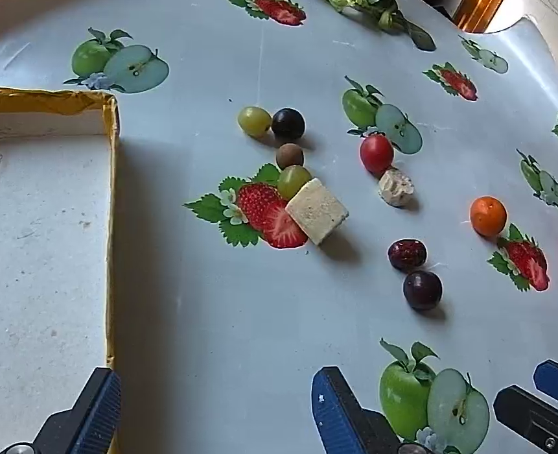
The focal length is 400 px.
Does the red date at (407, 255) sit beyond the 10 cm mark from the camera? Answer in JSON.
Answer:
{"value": true}
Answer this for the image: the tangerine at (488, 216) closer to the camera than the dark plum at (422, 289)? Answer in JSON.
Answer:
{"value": false}
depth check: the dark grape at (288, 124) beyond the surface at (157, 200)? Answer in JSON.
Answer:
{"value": true}
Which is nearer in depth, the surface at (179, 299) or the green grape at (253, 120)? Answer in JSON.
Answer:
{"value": "surface at (179, 299)"}
